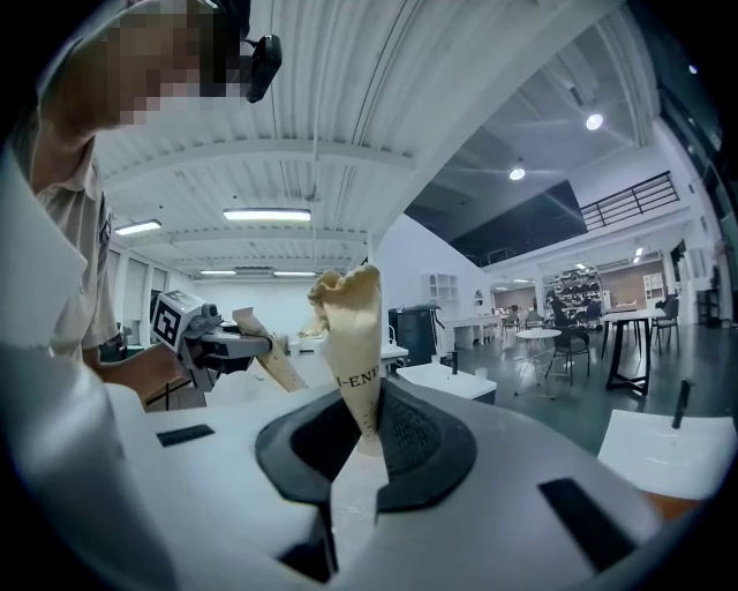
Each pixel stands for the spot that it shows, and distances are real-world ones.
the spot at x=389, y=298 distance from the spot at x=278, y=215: 267 centimetres
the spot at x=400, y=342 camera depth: 281 centimetres
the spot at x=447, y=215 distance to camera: 866 centimetres
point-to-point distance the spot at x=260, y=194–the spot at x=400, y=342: 308 centimetres
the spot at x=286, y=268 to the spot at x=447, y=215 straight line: 846 centimetres
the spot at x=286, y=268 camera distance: 494 centimetres
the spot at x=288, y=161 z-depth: 152 centimetres
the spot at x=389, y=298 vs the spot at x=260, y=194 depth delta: 187 centimetres
